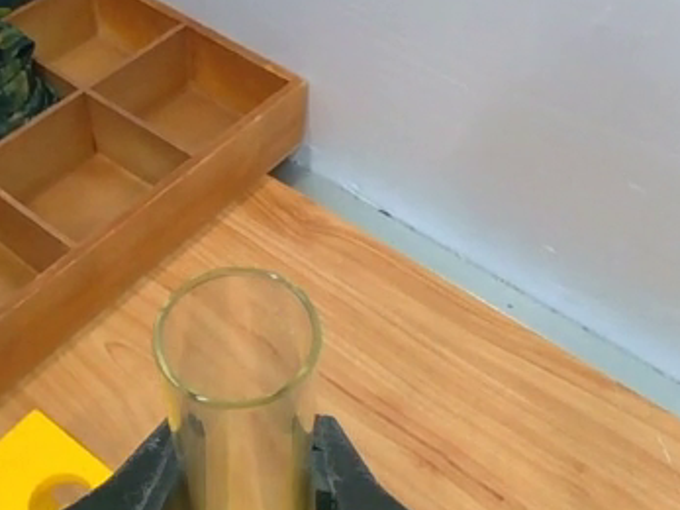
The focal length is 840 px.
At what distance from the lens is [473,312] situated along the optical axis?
454 mm

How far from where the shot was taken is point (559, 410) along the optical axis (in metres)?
0.420

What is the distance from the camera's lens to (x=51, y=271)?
385 millimetres

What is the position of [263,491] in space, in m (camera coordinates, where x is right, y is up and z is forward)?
(-0.011, -0.034, 0.118)

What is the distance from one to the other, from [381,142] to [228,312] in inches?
15.14

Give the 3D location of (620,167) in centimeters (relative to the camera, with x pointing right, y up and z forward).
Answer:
(13.0, 4.0, 40.9)

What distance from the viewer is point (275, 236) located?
0.477 metres

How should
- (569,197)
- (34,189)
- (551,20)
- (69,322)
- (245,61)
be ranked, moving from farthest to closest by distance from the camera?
1. (245,61)
2. (34,189)
3. (569,197)
4. (69,322)
5. (551,20)

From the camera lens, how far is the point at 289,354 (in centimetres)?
12.3

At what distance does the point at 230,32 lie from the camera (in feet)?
1.694

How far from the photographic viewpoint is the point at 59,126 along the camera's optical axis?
1.523 ft

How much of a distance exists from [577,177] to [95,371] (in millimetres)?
256

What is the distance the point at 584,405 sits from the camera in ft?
1.386

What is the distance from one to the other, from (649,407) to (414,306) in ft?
0.419

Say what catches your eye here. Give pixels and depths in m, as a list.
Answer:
- open tube [242,352]: 0.125 m

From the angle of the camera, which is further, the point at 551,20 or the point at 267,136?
the point at 267,136

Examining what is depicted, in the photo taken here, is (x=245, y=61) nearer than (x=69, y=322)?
No
